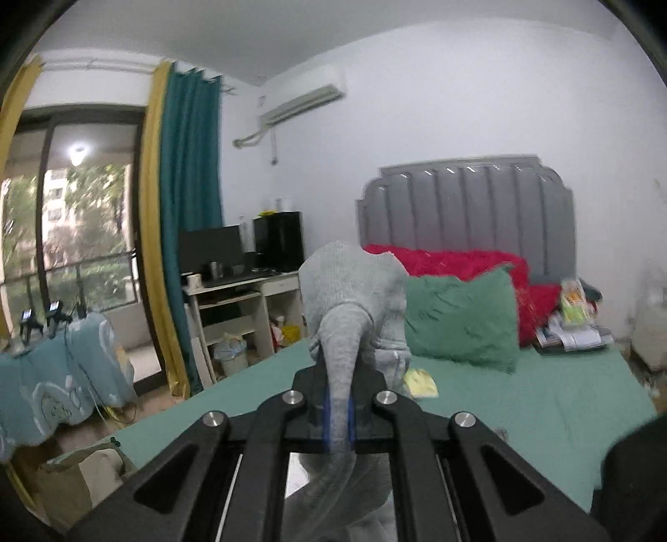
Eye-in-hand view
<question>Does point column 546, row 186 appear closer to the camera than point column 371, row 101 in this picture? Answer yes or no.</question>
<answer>yes</answer>
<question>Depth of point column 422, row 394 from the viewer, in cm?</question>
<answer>around 61.8 centimeters</answer>
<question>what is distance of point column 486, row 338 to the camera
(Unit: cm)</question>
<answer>around 69.5 centimeters</answer>
